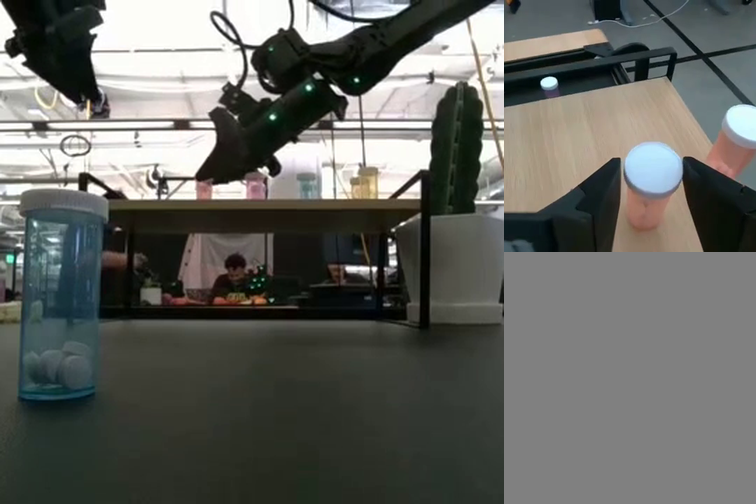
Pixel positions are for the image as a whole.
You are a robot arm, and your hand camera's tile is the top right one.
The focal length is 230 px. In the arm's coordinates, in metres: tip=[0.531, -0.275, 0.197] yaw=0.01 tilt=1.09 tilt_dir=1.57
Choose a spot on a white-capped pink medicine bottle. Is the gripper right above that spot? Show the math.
White-capped pink medicine bottle: at (649, 183)
Going straight down, the gripper lands at: (651, 165)
Offset right in the image ~ -0.002 m
Offset up in the image ~ -0.012 m
Image right, in the arm's axes = (cos(yaw), sin(yaw)) = (cos(0.01), sin(0.01)) = (1.000, 0.010)
Image up, in the arm's axes = (-sin(yaw), cos(yaw)) = (-0.010, 1.000)
Move = offset right * image right + offset up * image up = -0.002 * (1.000, 0.010) + (-0.012) * (-0.010, 1.000) = (-0.002, -0.012) m
Goal = tip + move = (0.531, -0.275) + (-0.002, -0.012) = (0.529, -0.287) m
Distance to move = sqrt((-0.002)**2 + (-0.012)**2) = 0.012 m
Lined up (within 0.02 m)? 0.012 < 0.02, so yes
